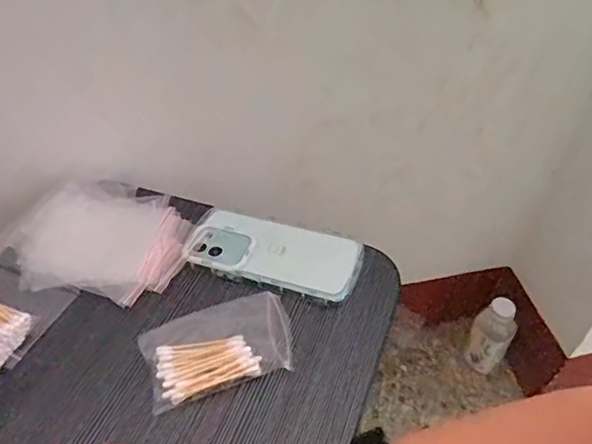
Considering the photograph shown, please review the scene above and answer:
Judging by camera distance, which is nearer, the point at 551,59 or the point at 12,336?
the point at 12,336

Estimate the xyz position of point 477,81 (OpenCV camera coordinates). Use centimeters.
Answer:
(20.4, -15.8, 54.0)

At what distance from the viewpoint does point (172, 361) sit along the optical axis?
0.394 metres

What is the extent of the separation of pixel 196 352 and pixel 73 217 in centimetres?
22.0

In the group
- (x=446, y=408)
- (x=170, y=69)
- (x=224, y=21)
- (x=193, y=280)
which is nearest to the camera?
(x=193, y=280)

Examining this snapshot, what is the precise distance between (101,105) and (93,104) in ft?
0.038

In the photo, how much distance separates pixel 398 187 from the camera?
0.734m

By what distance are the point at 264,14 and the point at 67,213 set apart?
314mm

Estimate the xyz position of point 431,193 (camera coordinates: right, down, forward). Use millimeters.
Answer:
(204, -43, 723)

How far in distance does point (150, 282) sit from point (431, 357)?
633 mm

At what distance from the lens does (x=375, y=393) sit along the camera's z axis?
2.808ft

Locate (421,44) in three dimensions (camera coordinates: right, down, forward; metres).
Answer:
(0.135, -0.190, 0.517)

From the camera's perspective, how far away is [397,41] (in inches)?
20.70

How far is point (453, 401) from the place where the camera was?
0.849m

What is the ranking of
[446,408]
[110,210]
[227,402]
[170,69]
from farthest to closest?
[446,408] > [170,69] > [110,210] > [227,402]

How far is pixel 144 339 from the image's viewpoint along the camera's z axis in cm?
40.4

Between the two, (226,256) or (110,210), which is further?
(110,210)

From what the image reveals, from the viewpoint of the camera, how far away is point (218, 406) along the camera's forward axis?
0.384 meters

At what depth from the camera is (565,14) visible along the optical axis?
0.397 metres

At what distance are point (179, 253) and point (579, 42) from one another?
41.5 cm

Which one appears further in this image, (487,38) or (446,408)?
(446,408)

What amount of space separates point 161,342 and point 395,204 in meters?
0.461

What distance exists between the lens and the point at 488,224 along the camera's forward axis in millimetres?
726
